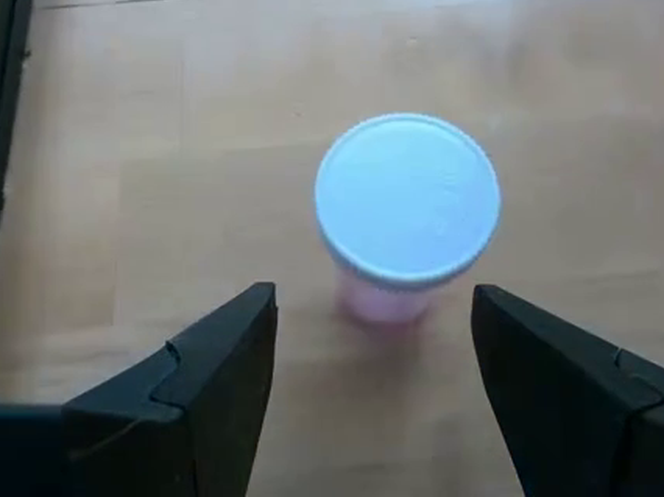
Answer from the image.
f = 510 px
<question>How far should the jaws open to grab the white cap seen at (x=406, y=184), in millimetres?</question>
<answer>26 millimetres.</answer>
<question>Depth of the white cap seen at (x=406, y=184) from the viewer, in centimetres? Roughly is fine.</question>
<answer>7 centimetres.</answer>
